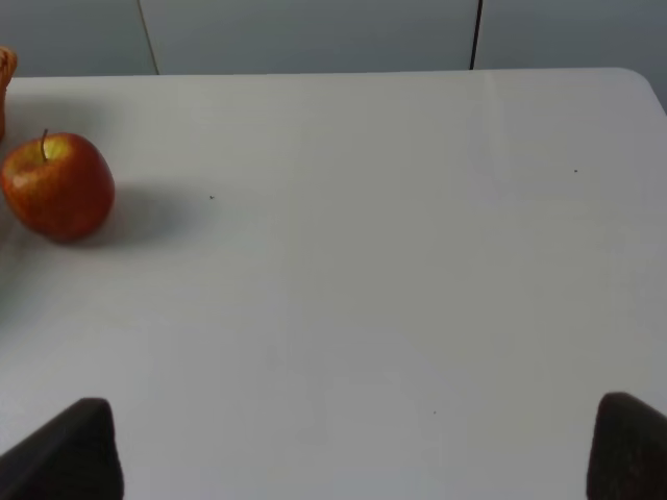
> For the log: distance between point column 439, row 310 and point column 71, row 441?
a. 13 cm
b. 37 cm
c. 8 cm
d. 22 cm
b
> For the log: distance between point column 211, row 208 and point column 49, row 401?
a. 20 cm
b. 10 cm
a
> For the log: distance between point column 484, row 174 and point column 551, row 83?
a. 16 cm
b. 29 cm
a
